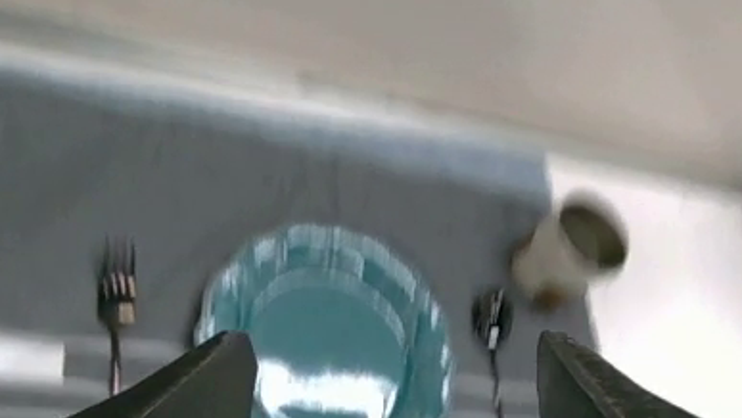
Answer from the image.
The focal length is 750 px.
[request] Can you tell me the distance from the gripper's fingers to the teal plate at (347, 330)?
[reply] 0.444 metres
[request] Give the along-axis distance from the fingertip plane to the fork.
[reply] 0.240 metres
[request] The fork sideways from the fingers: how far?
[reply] 0.203 metres to the left
